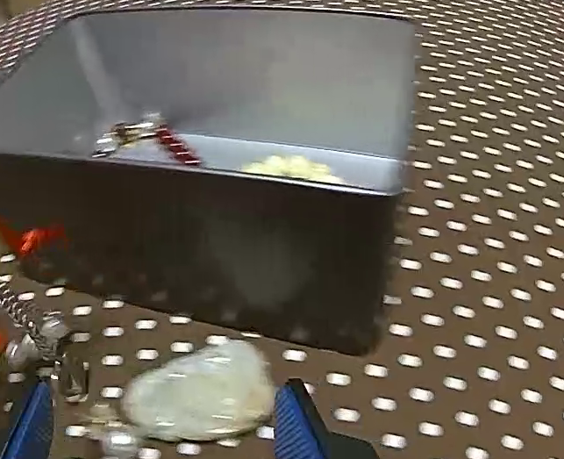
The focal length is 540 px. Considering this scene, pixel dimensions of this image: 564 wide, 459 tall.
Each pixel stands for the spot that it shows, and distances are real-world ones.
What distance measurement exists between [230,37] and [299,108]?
0.04 m

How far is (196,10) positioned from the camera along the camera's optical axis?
193 mm

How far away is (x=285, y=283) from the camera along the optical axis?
0.489 ft

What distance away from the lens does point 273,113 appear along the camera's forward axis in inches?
8.76

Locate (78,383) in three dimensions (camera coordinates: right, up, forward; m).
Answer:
(-0.064, -0.050, 0.160)

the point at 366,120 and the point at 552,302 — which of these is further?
the point at 366,120

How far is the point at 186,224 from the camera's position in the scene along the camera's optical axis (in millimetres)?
142

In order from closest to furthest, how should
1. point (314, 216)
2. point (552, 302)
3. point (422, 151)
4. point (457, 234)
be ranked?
point (314, 216), point (552, 302), point (457, 234), point (422, 151)

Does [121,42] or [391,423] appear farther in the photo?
[121,42]

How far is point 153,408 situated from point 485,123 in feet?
0.63

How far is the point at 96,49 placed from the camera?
216 mm

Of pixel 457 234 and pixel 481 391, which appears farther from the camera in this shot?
pixel 457 234

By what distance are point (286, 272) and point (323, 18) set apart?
0.311 ft

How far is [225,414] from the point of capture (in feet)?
0.48

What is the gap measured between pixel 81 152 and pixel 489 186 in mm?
176

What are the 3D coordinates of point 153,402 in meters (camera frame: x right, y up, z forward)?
(-0.036, -0.050, 0.149)

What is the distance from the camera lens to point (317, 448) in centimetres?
9.1

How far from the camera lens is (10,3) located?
1.03m

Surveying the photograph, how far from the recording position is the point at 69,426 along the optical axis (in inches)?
6.00

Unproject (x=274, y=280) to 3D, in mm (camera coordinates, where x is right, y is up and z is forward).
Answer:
(-2, -14, 150)

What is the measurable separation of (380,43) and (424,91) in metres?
0.09

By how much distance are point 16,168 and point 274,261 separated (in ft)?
0.26

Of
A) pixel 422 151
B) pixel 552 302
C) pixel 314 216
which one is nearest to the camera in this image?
pixel 314 216
